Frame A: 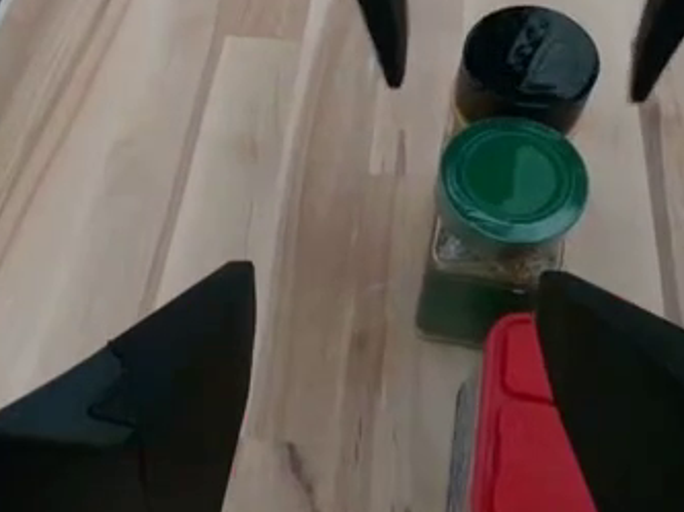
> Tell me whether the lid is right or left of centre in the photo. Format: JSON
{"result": "right"}
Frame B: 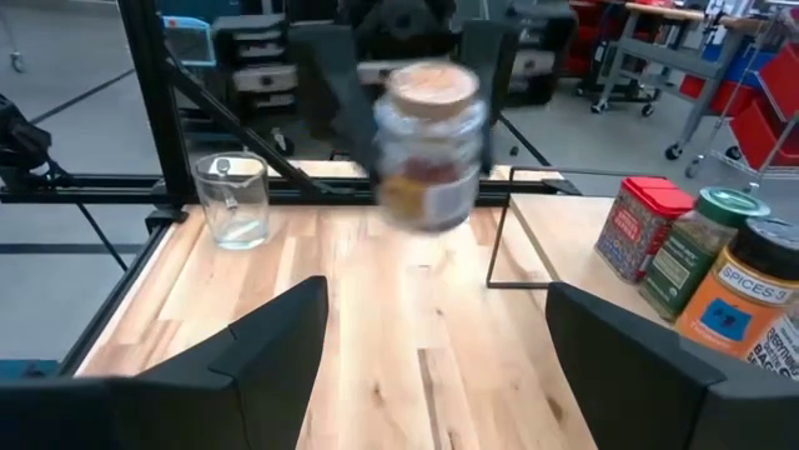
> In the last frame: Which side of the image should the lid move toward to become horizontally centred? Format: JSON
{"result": "left"}
